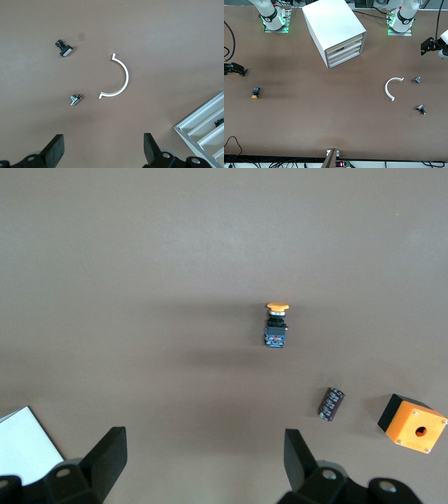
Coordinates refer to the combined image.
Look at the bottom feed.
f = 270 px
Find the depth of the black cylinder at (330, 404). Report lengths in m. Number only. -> 0.535
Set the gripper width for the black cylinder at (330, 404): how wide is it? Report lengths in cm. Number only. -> 3.2
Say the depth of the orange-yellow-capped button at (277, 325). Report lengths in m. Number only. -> 0.495
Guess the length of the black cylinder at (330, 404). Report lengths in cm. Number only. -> 6.5
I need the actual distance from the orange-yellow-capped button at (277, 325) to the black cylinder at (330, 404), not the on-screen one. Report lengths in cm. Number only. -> 19.6
